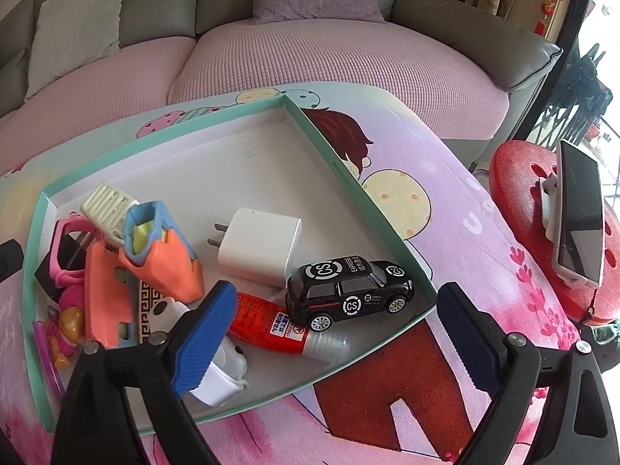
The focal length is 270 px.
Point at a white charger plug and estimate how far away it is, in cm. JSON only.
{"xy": [260, 246], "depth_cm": 14.6}
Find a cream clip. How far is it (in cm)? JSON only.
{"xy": [107, 206], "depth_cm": 12.7}
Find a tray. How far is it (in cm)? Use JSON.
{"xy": [351, 183], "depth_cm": 18.9}
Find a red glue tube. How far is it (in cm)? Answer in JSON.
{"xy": [283, 330], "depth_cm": 12.6}
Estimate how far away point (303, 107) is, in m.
0.28
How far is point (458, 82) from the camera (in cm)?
50.2
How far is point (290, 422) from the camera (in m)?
0.11
